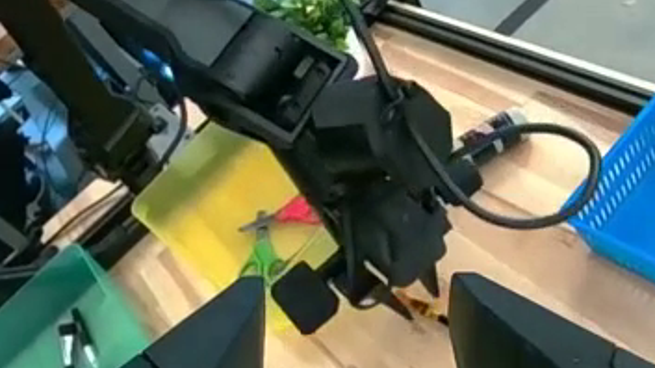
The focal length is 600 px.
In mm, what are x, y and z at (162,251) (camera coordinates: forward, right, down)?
(730, -201, 83)

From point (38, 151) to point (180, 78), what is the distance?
2110mm

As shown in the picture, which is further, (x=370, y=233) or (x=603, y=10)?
(x=603, y=10)

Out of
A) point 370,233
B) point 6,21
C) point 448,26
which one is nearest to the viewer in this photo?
point 370,233

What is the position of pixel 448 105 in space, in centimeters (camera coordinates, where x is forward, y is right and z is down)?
(67.2, 13.2, -8.6)

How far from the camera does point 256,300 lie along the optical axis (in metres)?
0.094

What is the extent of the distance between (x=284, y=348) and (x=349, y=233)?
0.198m

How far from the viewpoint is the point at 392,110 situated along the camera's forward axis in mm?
356

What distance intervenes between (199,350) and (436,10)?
223.9cm

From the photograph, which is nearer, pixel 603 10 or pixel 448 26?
pixel 448 26

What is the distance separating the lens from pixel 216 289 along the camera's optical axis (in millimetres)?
653

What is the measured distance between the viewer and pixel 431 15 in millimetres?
765

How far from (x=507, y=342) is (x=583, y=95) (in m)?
0.565

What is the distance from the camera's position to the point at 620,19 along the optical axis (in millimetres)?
1773

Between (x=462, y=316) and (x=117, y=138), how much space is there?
1.991 feet

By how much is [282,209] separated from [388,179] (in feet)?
0.969

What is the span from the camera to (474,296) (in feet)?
0.333

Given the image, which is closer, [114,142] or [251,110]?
[251,110]

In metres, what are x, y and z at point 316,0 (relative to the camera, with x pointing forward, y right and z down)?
(0.681, -0.013, -0.203)

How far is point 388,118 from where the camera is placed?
0.354 meters

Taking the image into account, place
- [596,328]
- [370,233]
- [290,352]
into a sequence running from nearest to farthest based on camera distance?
[370,233], [596,328], [290,352]

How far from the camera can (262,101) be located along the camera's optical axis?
15.09 inches

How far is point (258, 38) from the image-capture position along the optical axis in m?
0.389
